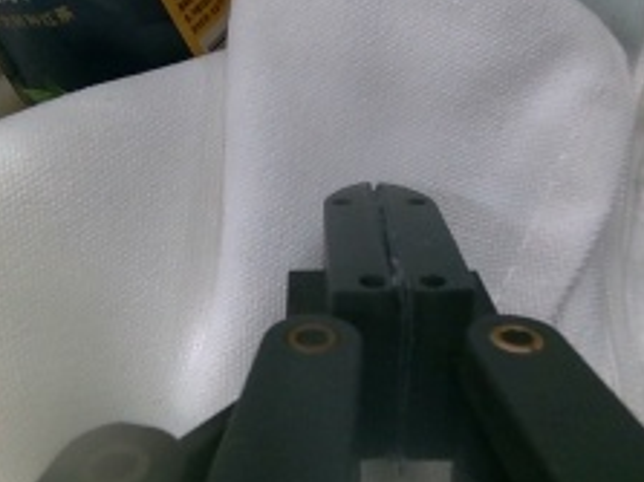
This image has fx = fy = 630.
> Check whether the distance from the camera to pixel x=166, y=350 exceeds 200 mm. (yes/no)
No
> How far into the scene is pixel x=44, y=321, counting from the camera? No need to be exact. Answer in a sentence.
In this image, the depth of pixel x=44, y=321 is roughly 92 mm.
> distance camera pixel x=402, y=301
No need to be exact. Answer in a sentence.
As far as I can tell, pixel x=402, y=301 is 78 mm from the camera.
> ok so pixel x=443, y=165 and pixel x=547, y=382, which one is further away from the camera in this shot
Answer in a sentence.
Of pixel x=443, y=165 and pixel x=547, y=382, the more distant from the viewpoint is pixel x=443, y=165.
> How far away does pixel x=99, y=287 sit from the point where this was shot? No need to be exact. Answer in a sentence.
The distance between the lens and pixel x=99, y=287 is 96 mm.
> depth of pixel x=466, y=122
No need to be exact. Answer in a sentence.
Pixel x=466, y=122 sits 109 mm from the camera.
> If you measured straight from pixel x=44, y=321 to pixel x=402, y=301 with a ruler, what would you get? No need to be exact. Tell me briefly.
Straight-line distance, pixel x=44, y=321 to pixel x=402, y=301: 53 mm.
